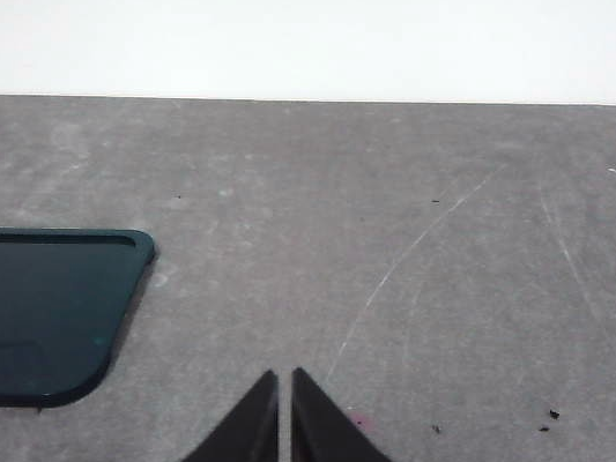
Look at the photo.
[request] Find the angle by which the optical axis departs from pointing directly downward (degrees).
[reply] 60°
